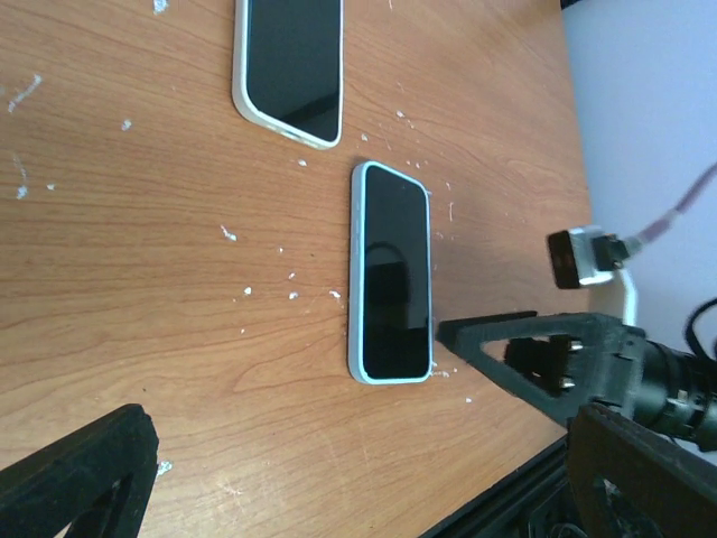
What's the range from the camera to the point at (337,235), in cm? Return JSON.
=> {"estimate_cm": 28.8}
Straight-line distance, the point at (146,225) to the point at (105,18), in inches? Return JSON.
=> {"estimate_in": 3.8}
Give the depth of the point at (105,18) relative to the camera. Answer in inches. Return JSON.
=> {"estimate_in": 7.8}
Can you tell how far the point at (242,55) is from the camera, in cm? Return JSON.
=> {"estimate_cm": 23.8}
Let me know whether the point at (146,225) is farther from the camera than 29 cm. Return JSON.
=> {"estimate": false}
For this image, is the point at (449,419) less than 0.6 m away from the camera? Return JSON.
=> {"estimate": true}
